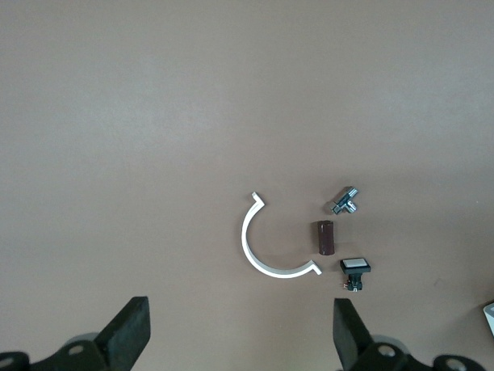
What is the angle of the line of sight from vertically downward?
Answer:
~8°.
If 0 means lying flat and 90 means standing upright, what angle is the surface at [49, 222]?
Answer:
~0°.
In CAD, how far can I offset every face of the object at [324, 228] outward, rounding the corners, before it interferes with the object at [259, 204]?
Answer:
~21mm.
